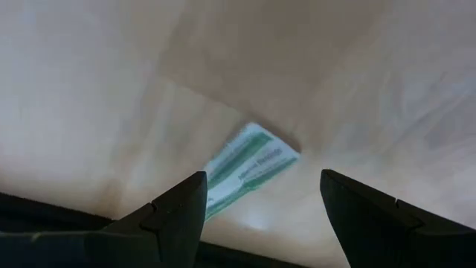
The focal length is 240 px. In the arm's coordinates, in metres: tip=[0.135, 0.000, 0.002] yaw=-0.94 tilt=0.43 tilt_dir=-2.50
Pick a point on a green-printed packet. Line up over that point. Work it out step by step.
Green-printed packet: at (255, 156)
Going straight down, the gripper lands at: (261, 165)
Gap right in the image ≈ -0.002 m
Gap up in the image ≈ 0.007 m
Image right, in the arm's axes = (cos(yaw), sin(yaw)) = (cos(-0.94), sin(-0.94)) = (0.590, -0.808)
Image up, in the arm's axes = (-sin(yaw), cos(yaw)) = (0.808, 0.590)
Move = gap right × image right + gap up × image up = -0.002 × (0.590, -0.808) + 0.007 × (0.808, 0.590) = (0.004, 0.006) m
New position = tip + move = (0.135, 0.000) + (0.004, 0.006) = (0.139, 0.006) m
Distance to move = √(0.004² + 0.006²) = 0.007 m
Lined up to begin with (within 0.02 m)? 0.007 < 0.02, so yes
